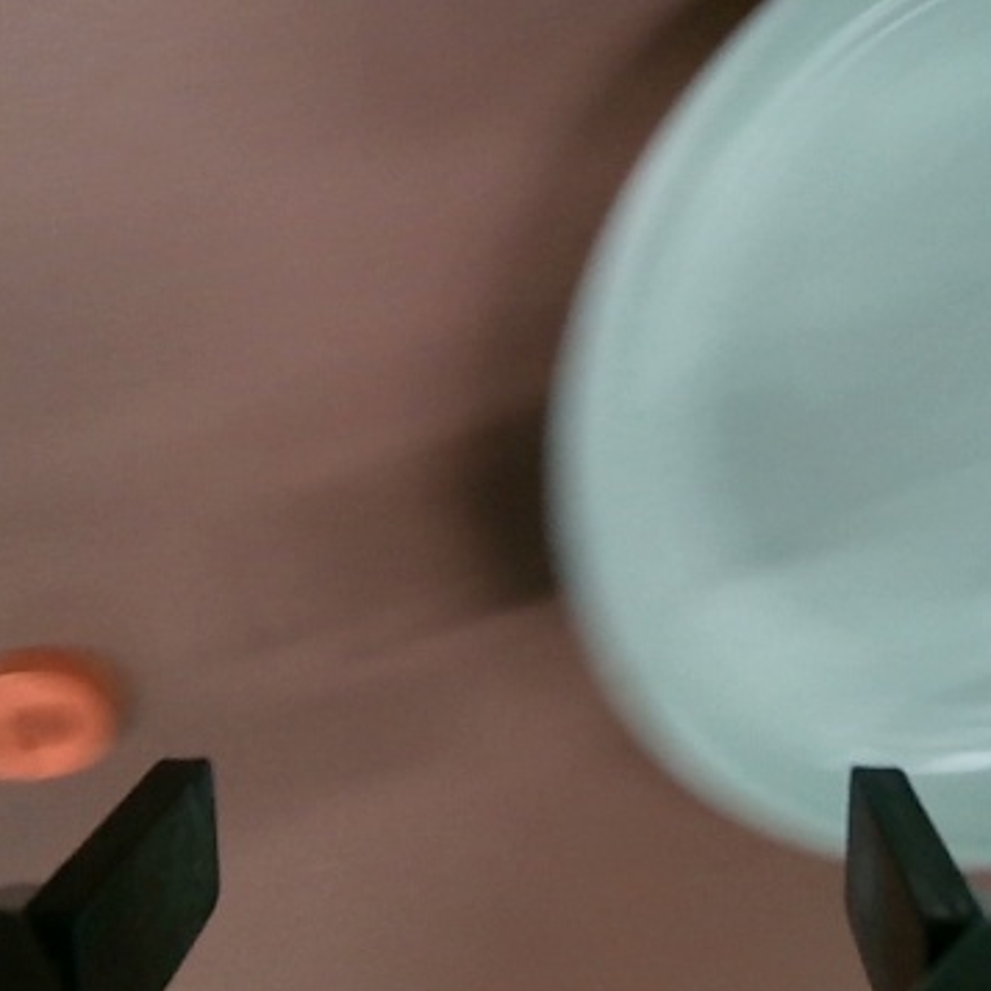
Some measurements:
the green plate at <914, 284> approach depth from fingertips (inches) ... 1.3
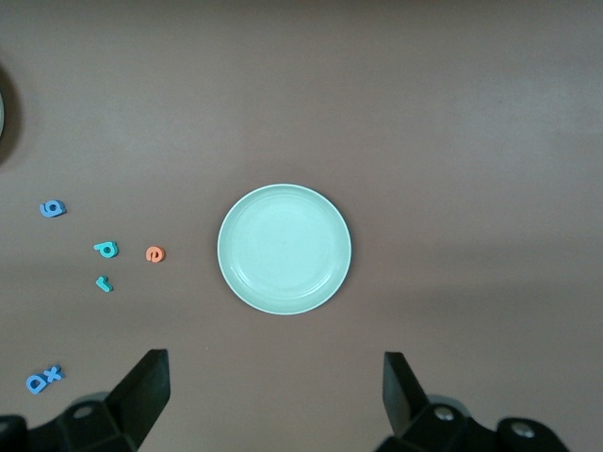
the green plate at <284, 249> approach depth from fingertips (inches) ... 15.7
